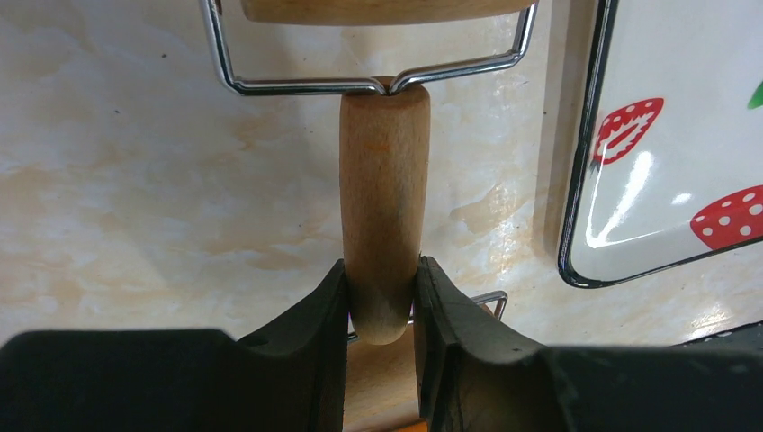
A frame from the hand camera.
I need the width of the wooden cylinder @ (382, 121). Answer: I'd estimate 2 cm.
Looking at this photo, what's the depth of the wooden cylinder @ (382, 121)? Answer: About 9 cm.
